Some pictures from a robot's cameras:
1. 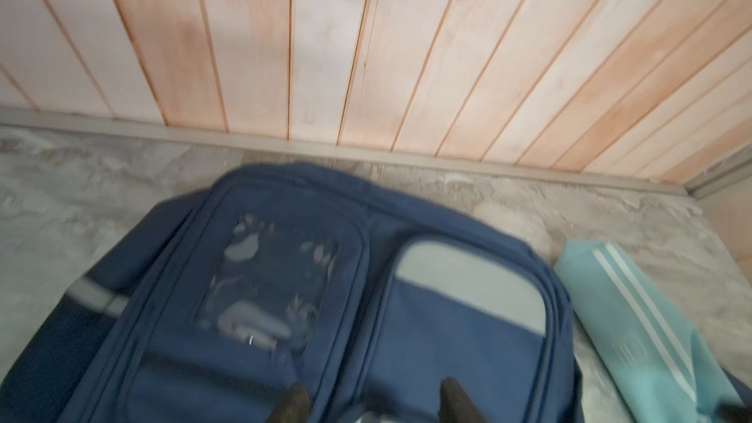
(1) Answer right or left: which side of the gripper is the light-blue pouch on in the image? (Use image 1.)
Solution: Right
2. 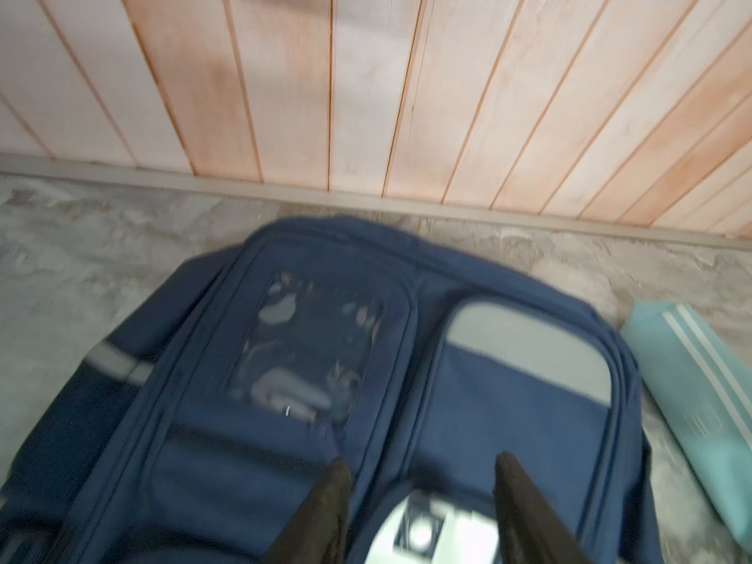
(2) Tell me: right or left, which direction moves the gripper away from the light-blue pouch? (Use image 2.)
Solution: Left
